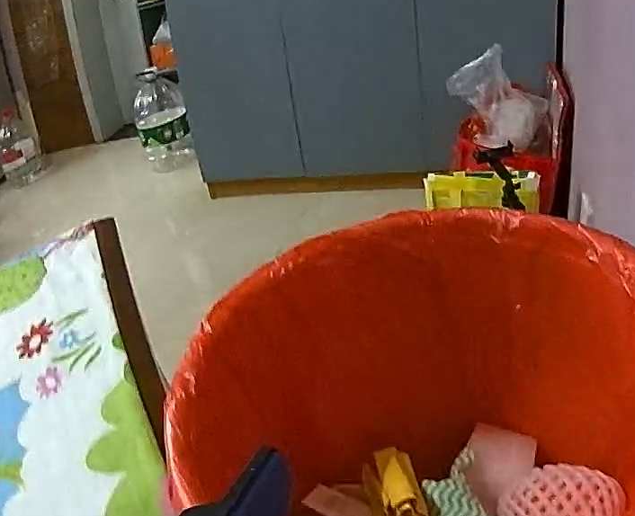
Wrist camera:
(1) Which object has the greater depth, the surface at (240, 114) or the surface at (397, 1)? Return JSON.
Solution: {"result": "surface at (240, 114)"}
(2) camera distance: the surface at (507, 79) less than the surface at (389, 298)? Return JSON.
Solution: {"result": false}
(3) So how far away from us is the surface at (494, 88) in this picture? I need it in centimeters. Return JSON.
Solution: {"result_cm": 137}
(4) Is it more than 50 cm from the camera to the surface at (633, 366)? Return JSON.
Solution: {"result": false}
